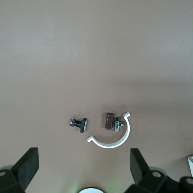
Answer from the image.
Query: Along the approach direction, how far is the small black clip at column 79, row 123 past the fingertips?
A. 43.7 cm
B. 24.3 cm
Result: A. 43.7 cm
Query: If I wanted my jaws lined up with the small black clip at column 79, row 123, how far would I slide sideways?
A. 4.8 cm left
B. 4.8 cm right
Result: A. 4.8 cm left
